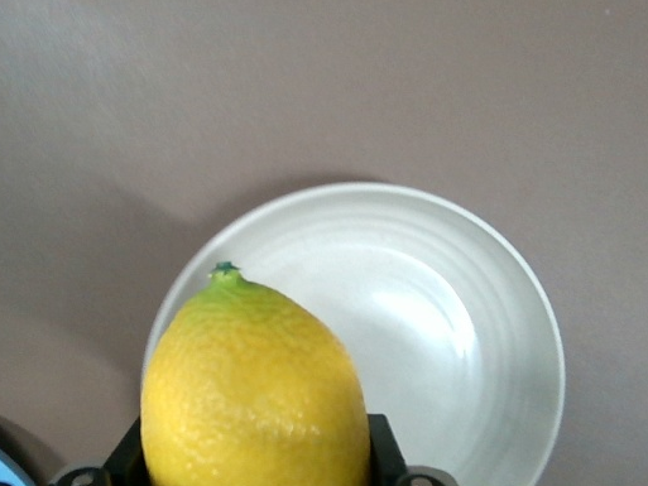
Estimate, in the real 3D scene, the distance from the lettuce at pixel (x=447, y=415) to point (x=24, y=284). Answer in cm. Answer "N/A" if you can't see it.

N/A

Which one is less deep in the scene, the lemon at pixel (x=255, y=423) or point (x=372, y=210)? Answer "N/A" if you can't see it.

the lemon at pixel (x=255, y=423)

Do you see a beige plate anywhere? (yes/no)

yes

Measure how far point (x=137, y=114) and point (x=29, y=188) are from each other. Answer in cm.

6.1 cm

